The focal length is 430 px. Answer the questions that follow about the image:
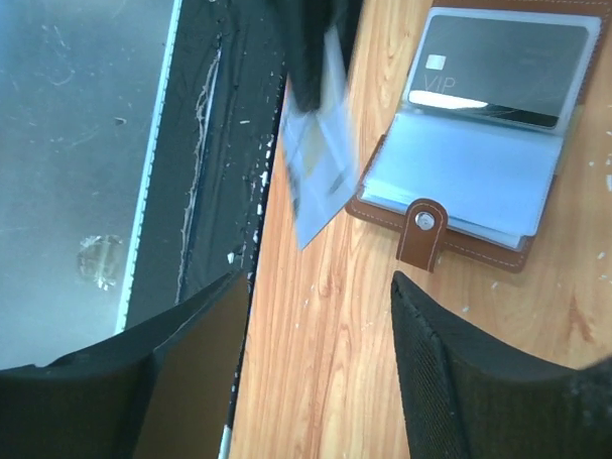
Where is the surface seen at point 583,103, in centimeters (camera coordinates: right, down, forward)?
(15.1, -6.9, 22.5)

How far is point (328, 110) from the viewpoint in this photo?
11.0cm

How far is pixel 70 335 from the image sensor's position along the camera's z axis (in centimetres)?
40.2

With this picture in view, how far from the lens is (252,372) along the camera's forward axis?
307mm

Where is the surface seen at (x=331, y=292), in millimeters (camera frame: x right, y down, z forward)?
(17, 41, 285)

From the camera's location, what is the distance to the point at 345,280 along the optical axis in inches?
11.07

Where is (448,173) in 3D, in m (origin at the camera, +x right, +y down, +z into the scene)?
(0.080, -0.032, 0.239)

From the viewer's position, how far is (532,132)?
22.6 centimetres

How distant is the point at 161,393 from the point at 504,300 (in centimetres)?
20.5

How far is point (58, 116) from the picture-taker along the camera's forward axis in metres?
0.456

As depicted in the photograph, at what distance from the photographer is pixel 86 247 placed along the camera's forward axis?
407mm

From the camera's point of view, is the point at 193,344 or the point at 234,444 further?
the point at 234,444

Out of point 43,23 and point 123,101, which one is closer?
point 123,101

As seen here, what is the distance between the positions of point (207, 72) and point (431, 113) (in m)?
0.197

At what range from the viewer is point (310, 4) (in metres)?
0.093

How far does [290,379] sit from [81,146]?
0.308 metres

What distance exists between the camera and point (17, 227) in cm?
46.6

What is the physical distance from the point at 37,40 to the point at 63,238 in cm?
23.9

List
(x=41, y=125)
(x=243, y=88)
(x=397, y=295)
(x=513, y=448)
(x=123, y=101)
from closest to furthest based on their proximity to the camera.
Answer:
(x=513, y=448) → (x=397, y=295) → (x=243, y=88) → (x=123, y=101) → (x=41, y=125)

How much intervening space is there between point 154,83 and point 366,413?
322mm

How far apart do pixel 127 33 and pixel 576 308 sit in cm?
43.4

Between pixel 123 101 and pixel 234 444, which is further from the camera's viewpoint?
pixel 123 101

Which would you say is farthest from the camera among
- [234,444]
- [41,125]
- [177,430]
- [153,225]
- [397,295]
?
[41,125]
